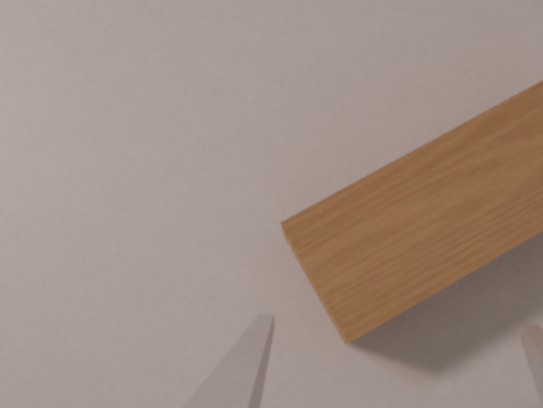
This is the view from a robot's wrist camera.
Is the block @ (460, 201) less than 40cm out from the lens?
yes
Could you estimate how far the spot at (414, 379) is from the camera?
23.6cm
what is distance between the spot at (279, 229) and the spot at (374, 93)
7.2cm
